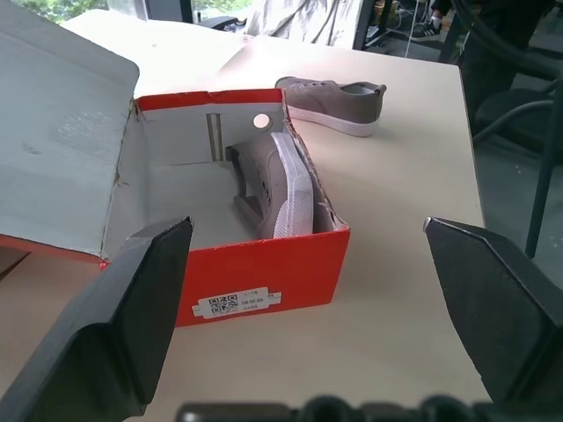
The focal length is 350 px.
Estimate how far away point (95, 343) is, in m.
0.060
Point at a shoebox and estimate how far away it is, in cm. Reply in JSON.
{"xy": [100, 164], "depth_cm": 22.8}
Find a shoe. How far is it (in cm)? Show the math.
Pixel: (348, 109)
Endpoints: (323, 124), (331, 81)
Size in pixels = √((331 - 323)² + (124 - 81)²) = 44 px
Real size ≈ 5.3 cm
Distance from the camera = focal length × real size / size in pixels = 350 × 5.3 / 44 = 42.2 cm
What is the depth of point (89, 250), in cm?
18.2
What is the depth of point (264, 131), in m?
0.355
